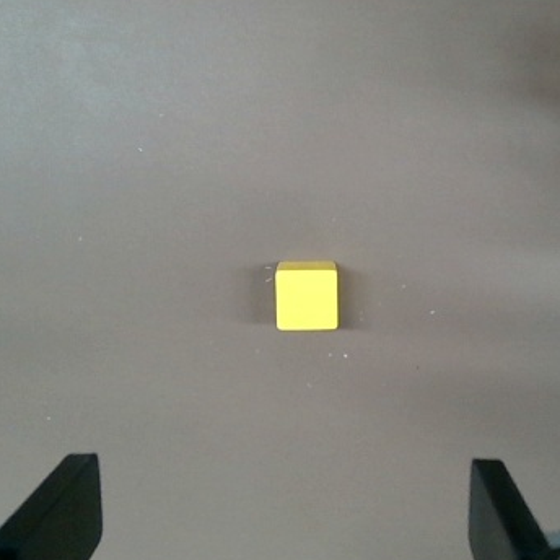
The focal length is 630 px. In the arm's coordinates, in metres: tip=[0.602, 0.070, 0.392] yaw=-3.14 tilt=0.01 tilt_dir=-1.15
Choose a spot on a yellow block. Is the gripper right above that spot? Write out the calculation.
Yellow block: pixel (305, 284)
Spot straight below the gripper: (318, 275)
Offset right in the picture ≈ -0.010 m
Offset up in the picture ≈ -0.007 m
Picture right, in the arm's axes = (cos(yaw), sin(yaw)) = (cos(-3.14), sin(-3.14)) = (-1.000, -0.002)
Picture up, in the arm's axes = (-sin(yaw), cos(yaw)) = (0.002, -1.000)
Move = offset right × picture right + offset up × picture up = -0.010 × (-1.000, -0.002) + (-0.007) × (0.002, -1.000) = (0.010, 0.007) m
New position = tip + move = (0.602, 0.070) + (0.010, 0.007) = (0.612, 0.077) m
Length of the move = √(0.010² + 0.007²) = 0.012 m
Lined up (within 0.02 m)? 0.012 < 0.02, so yes
